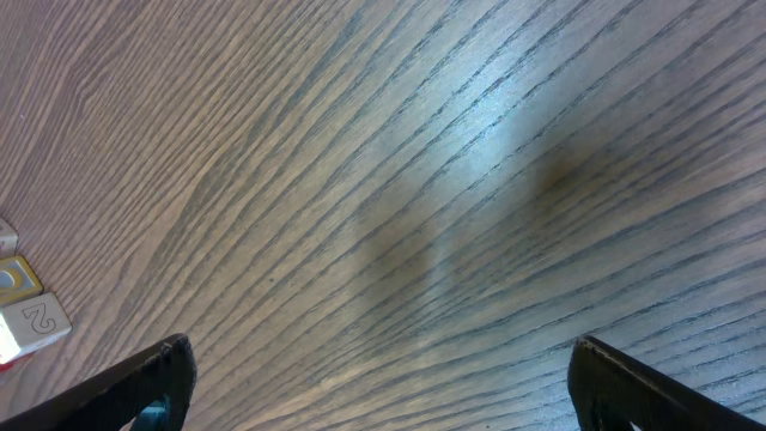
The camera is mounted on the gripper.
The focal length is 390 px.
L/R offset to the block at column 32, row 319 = 0.226 meters to the left.
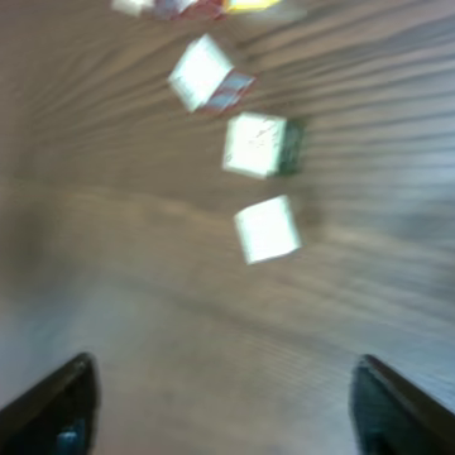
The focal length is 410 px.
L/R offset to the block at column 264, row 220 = 0.022 meters to the right.
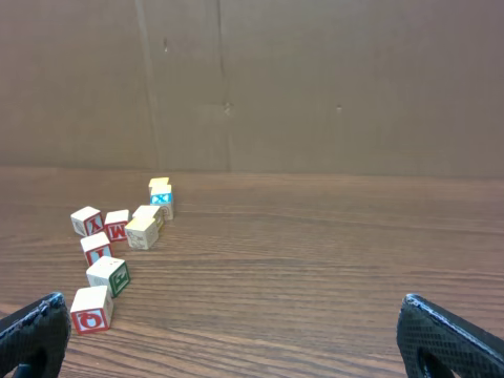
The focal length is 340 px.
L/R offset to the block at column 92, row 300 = 0.132 meters to the left.
